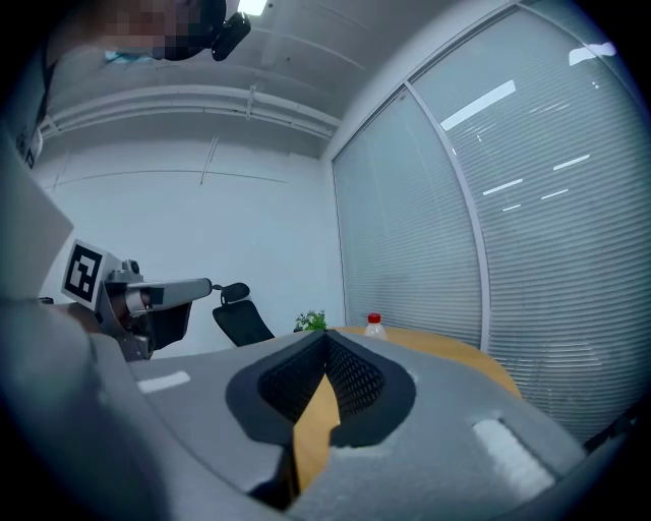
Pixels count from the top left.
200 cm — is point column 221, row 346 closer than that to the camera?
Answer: yes
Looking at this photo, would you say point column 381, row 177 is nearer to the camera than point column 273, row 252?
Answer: yes
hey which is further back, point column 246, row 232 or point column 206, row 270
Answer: point column 246, row 232
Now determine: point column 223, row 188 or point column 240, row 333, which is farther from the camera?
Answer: point column 223, row 188
